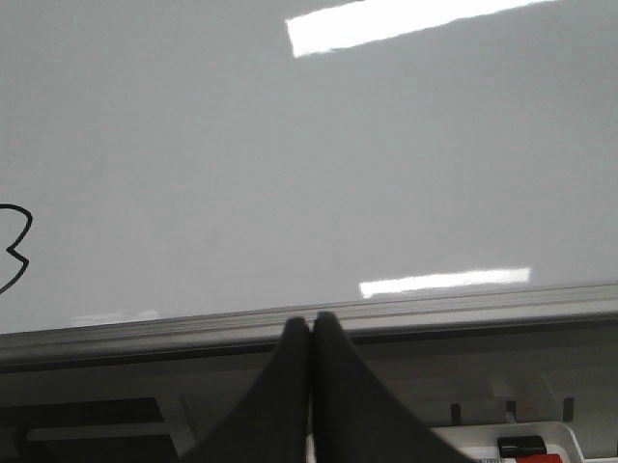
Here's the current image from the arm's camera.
which nearer the spot at (110, 38) or the spot at (341, 242): the spot at (341, 242)
depth at the spot at (126, 138): 338 millimetres
the spot at (62, 334) distance to camera: 324 millimetres
the spot at (247, 227) z distance from camera: 311 millimetres
the spot at (62, 334) ↔ the spot at (247, 227) distance: 147 millimetres
the spot at (56, 150) range from camera: 348 millimetres
